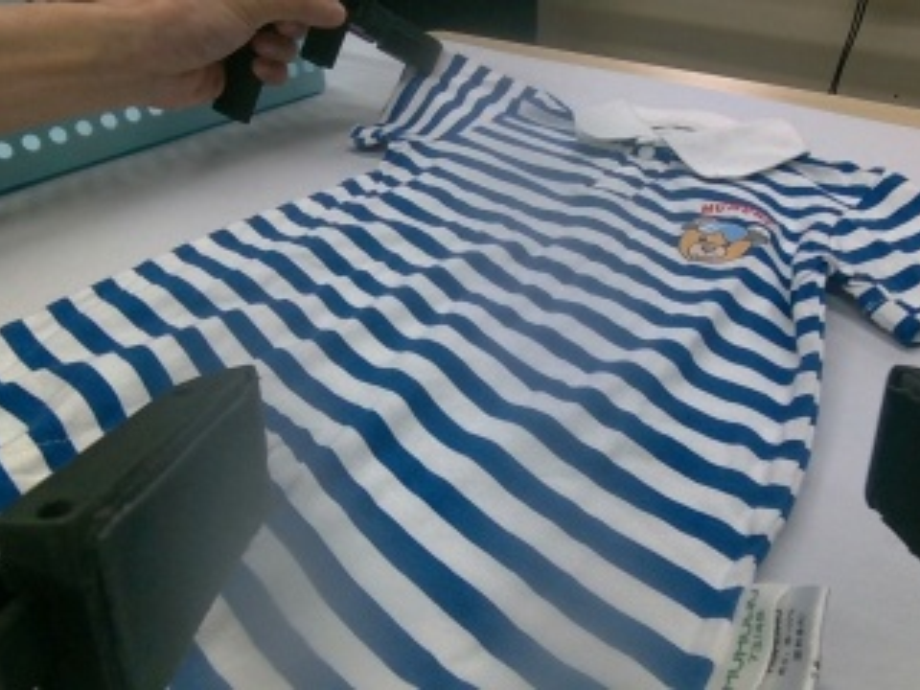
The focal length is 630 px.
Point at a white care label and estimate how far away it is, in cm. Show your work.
Pixel: (769, 633)
Endpoints: (736, 634), (819, 642)
Span in the image = √((819 − 736)² + (642 − 634)²) = 83 px
True span ≈ 1.7 cm
Distance from the camera = focal length × true span ÷ span in the image = 630 × 1.7 ÷ 83 = 12.9 cm
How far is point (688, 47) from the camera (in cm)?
148.1
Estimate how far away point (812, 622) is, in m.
0.127
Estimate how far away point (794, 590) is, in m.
0.133
